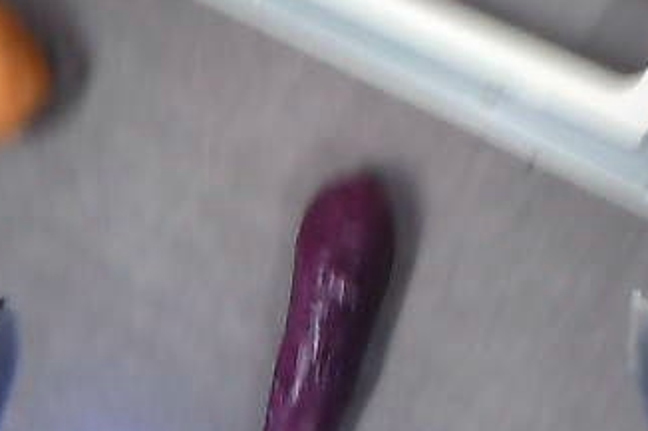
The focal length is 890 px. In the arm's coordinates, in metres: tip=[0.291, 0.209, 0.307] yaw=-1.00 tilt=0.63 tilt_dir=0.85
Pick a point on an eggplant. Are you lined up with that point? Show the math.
Eggplant: pixel (321, 350)
Spot straight below the gripper: (451, 350)
Gap right in the image ≈ -0.055 m
Gap up in the image ≈ -0.002 m
Image right, in the arm's axes = (cos(yaw), sin(yaw)) = (cos(-1.00), sin(-1.00)) = (0.540, -0.841)
Image up, in the arm's axes = (-sin(yaw), cos(yaw)) = (0.841, 0.540)
Move = gap right × image right + gap up × image up = -0.055 × (0.540, -0.841) + (-0.002) × (0.841, 0.540) = (-0.031, 0.045) m
Goal = tip + move = (0.291, 0.209) + (-0.031, 0.045) = (0.260, 0.254) m
Distance to move = √((-0.031)² + 0.045²) = 0.055 m
Lined up (within 0.02 m)? 0.055 ≥ 0.02, so no
